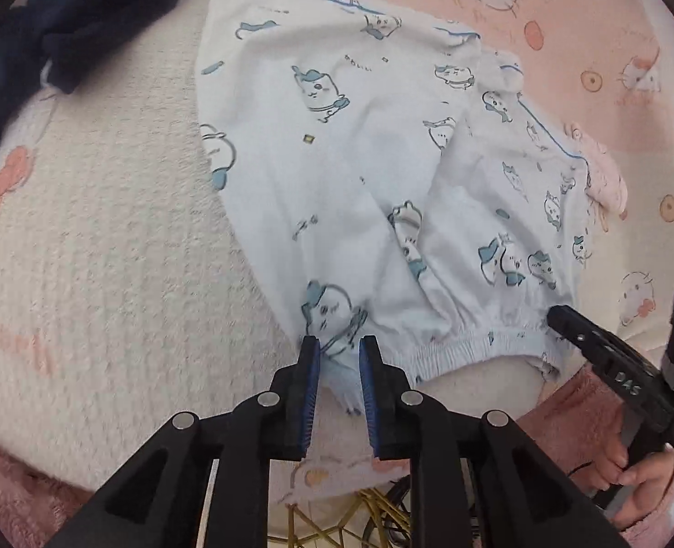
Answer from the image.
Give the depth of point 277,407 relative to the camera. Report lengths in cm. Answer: 7.3
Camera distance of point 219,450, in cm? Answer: 6.2
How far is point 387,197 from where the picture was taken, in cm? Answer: 14.3
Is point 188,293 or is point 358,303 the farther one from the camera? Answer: point 358,303
